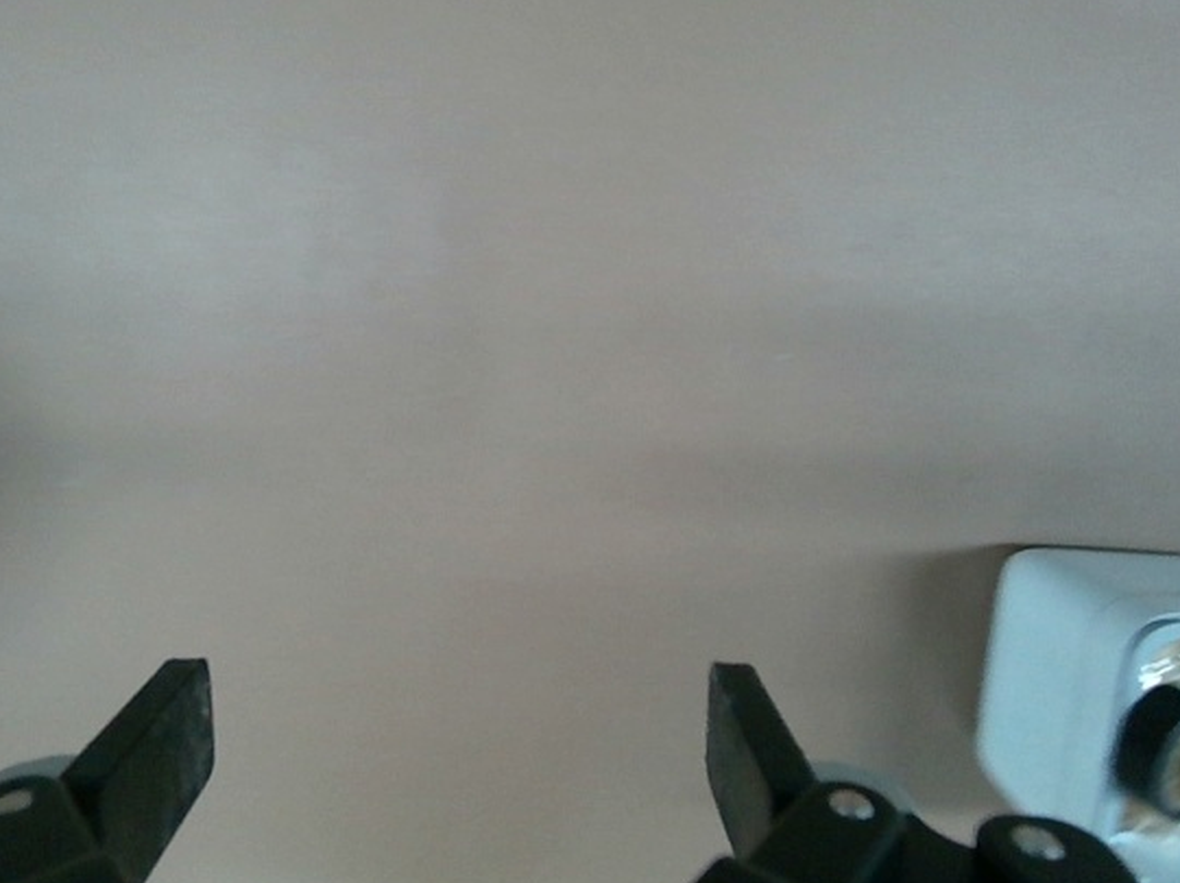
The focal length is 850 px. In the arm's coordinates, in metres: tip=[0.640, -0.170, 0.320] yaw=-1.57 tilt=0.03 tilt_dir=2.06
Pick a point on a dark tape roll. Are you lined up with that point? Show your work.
Dark tape roll: at (1163, 731)
Spot straight below the gripper: (512, 445)
Offset right in the image ≈ 0.288 m
Offset up in the image ≈ -0.110 m
Image right, in the arm's axes = (cos(yaw), sin(yaw)) = (cos(-1.57), sin(-1.57)) = (0.001, -1.000)
Image up, in the arm's axes = (-sin(yaw), cos(yaw)) = (1.000, 0.001)
Move = offset right · image right + offset up · image up = 0.288 · (0.001, -1.000) + (-0.110) · (1.000, 0.001) = (-0.110, -0.288) m
New position = tip + move = (0.640, -0.170) + (-0.110, -0.288) = (0.530, -0.458) m
Length of the move = √((-0.110)² + (-0.288)²) = 0.308 m
Lined up (within 0.02 m)? 0.308 ≥ 0.02, so no
